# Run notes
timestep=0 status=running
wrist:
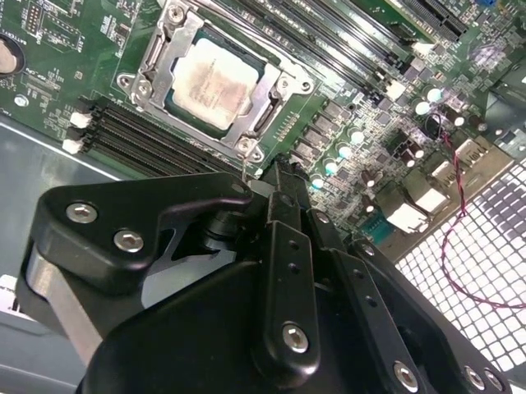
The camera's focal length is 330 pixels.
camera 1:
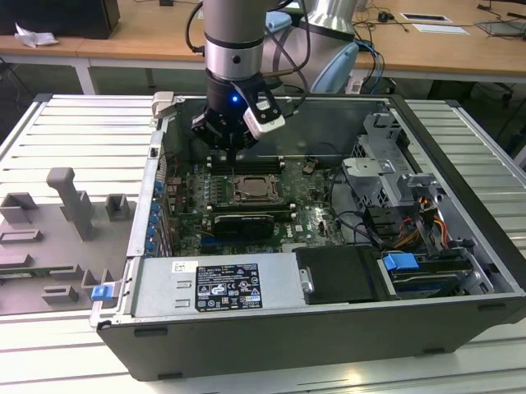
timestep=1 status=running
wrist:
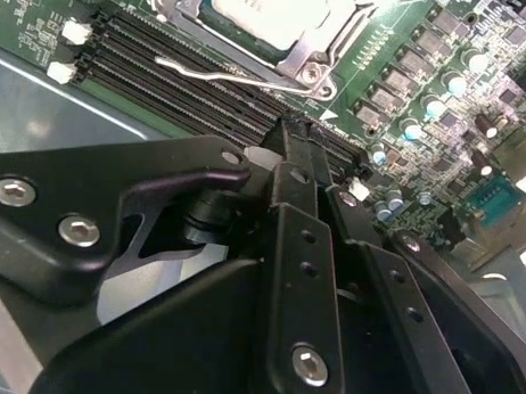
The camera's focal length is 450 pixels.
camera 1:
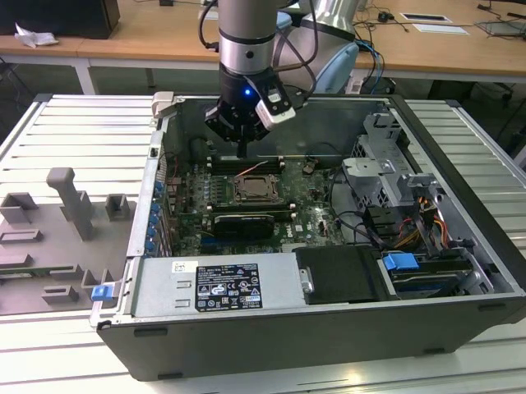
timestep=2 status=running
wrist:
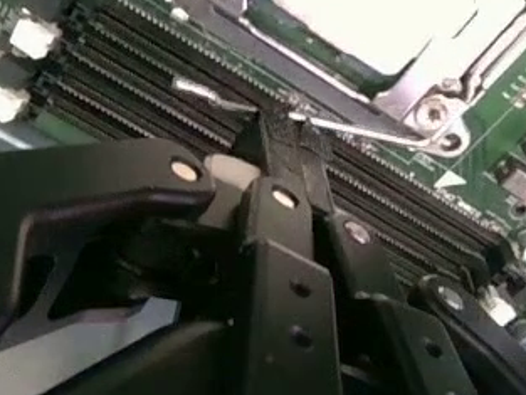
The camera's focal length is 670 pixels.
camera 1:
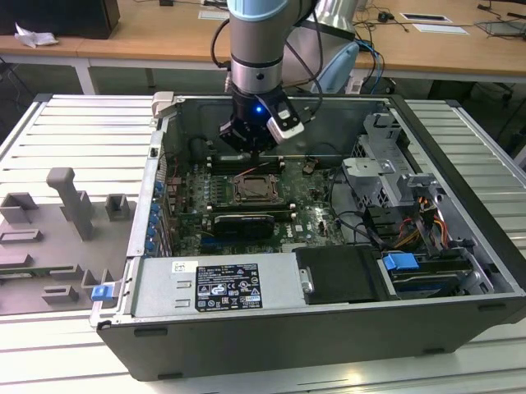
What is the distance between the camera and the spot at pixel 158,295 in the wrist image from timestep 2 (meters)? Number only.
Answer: 0.110
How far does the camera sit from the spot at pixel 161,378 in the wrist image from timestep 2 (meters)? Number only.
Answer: 0.075
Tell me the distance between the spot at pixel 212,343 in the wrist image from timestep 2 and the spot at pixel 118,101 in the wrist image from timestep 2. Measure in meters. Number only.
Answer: 0.108
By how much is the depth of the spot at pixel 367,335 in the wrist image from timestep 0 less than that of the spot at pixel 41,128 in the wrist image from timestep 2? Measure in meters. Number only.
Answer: 0.112
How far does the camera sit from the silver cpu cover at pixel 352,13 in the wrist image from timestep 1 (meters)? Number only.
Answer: 0.182
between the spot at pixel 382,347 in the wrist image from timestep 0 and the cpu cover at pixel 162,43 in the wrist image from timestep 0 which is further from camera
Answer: cpu cover at pixel 162,43 in the wrist image from timestep 0
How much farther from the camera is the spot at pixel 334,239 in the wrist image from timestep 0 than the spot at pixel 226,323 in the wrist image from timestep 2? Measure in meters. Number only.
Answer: 0.023
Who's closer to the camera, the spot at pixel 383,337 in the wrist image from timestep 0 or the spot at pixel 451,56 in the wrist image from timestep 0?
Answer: spot at pixel 383,337 in the wrist image from timestep 0
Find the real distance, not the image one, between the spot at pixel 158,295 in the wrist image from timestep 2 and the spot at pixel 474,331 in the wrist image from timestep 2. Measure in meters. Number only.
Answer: 0.052
